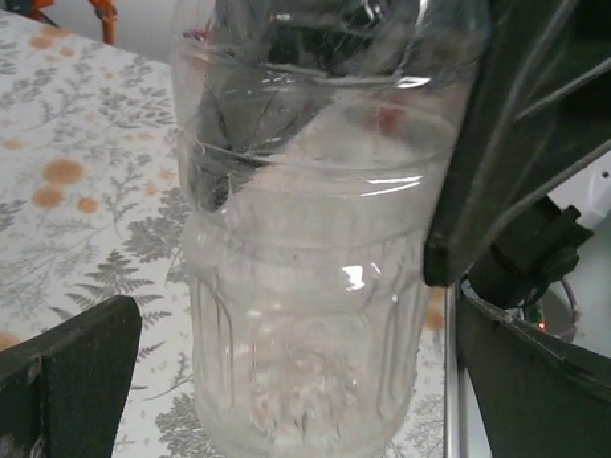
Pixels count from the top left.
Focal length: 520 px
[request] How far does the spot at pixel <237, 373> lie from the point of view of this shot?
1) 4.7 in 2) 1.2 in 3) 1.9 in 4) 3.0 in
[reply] 1
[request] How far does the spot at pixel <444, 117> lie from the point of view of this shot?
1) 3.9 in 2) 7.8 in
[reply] 1
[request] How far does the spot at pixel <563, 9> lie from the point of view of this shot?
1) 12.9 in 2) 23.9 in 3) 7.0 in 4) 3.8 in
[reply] 4
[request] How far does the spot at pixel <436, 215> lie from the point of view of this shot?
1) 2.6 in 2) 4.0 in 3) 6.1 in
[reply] 2
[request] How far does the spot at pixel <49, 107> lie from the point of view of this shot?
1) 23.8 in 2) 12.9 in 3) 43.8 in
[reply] 1
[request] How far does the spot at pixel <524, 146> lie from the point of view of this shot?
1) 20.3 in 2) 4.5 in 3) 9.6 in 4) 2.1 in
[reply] 2
